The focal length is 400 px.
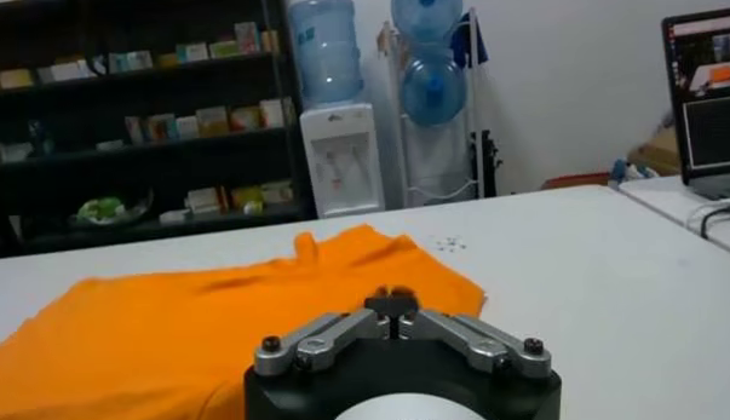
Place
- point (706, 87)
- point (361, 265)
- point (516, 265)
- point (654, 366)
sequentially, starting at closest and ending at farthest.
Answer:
point (654, 366)
point (516, 265)
point (361, 265)
point (706, 87)

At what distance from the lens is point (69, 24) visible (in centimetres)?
185.1

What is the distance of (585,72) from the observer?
1.856 m

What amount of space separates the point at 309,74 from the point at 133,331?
1378 mm

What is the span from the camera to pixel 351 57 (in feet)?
5.311

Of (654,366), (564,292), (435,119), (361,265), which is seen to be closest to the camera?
(654,366)

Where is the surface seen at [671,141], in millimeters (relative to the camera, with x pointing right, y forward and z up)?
(1363, 1750, 307)

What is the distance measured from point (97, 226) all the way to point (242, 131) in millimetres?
849

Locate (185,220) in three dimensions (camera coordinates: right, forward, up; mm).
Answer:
(-845, 1895, -51)

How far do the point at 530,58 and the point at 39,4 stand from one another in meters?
2.111

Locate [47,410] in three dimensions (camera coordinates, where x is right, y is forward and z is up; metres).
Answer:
(-0.264, 0.335, -0.167)

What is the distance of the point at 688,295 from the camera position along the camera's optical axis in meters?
0.373

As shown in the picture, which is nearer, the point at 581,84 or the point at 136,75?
the point at 136,75

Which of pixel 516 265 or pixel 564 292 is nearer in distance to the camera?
pixel 564 292

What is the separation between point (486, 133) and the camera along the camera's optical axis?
1.827 meters

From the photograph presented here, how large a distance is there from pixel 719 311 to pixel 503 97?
5.626 ft

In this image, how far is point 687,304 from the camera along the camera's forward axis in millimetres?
363

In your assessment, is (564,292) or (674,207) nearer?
(564,292)

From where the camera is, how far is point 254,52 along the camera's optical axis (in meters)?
1.701

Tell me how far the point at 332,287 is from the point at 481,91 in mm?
1676

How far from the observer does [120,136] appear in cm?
202.5

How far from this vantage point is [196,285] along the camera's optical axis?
20.55 inches

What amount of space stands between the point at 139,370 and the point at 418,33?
4.596 ft
